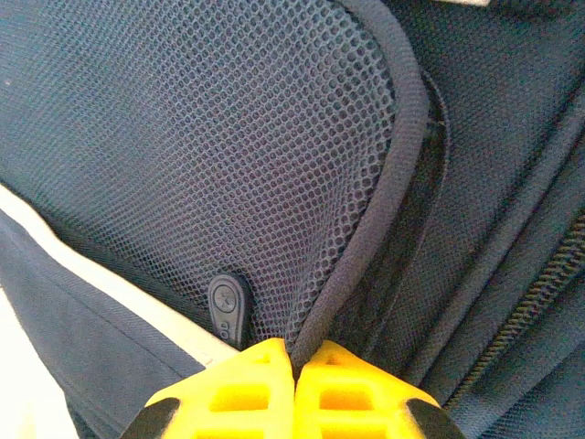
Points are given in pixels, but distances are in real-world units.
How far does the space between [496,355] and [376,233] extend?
53mm

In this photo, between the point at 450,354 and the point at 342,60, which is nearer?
the point at 342,60

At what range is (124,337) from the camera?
122mm

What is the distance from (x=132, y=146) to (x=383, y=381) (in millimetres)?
101

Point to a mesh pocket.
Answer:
(228, 165)

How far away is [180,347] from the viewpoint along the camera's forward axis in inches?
4.15

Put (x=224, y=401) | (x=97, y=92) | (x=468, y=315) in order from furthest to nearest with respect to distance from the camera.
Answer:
1. (x=97, y=92)
2. (x=468, y=315)
3. (x=224, y=401)

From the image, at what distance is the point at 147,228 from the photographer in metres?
0.120

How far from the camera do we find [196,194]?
0.106 meters

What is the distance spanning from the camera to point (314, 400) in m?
0.065

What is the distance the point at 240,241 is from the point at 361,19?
0.204ft

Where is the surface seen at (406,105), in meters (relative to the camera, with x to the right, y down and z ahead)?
(0.023, -0.024, 0.074)

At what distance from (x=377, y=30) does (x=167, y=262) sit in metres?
0.091

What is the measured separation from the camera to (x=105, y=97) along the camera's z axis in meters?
0.117

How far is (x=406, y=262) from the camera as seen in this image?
0.099 meters

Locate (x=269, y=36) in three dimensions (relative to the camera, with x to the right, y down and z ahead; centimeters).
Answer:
(-0.6, -4.5, 8.6)

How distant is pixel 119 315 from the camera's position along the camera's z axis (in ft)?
0.393

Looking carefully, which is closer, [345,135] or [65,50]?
[345,135]
